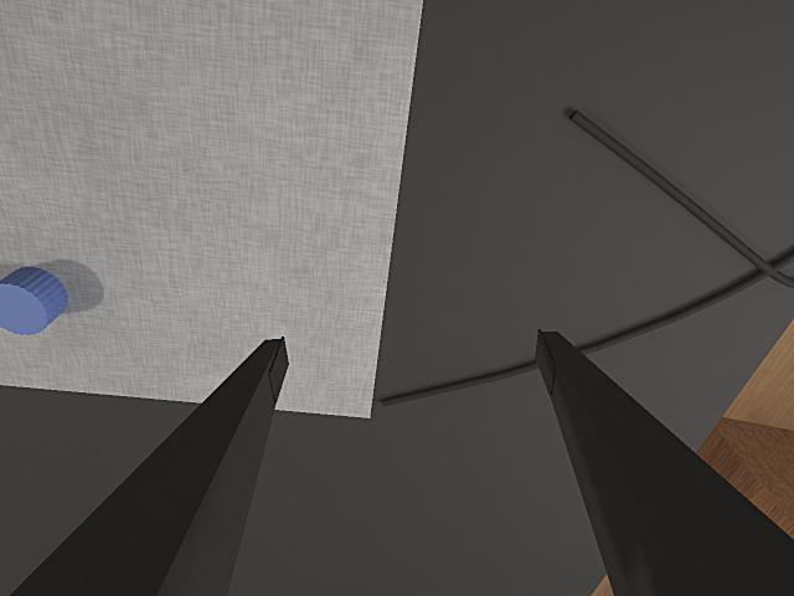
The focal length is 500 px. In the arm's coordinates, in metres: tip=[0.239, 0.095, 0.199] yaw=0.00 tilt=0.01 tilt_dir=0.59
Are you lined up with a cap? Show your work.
Cap: pixel (30, 301)
Spot straight below the gripper: (401, 158)
Offset right in the image ≈ -0.262 m
Offset up in the image ≈ -0.081 m
Image right, in the arm's axes = (cos(yaw), sin(yaw)) = (cos(0.00), sin(0.00)) = (1.000, 0.000)
Image up, in the arm's axes = (-sin(yaw), cos(yaw)) = (0.000, 1.000)
Move = offset right · image right + offset up · image up = -0.262 · (1.000, 0.000) + (-0.081) · (0.000, 1.000) = (-0.262, -0.081) m
Goal = tip + move = (0.239, 0.095) + (-0.262, -0.081) = (-0.023, 0.014) m
Distance to move = √((-0.262)² + (-0.081)²) = 0.274 m
Lined up (within 0.02 m)? 0.274 ≥ 0.02, so no
